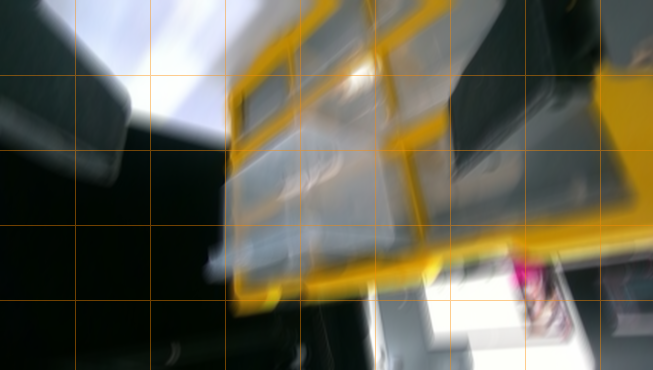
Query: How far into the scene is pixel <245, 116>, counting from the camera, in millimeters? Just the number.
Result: 472
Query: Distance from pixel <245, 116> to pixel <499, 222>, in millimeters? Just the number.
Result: 367
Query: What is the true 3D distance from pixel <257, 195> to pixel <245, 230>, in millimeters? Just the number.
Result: 29
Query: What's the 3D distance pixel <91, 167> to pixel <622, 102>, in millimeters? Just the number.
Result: 225
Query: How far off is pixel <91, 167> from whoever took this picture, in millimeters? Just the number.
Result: 82
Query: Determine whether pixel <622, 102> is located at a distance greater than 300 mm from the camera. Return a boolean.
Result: False
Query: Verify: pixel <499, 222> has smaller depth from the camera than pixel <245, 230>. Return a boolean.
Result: True
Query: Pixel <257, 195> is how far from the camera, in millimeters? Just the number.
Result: 239
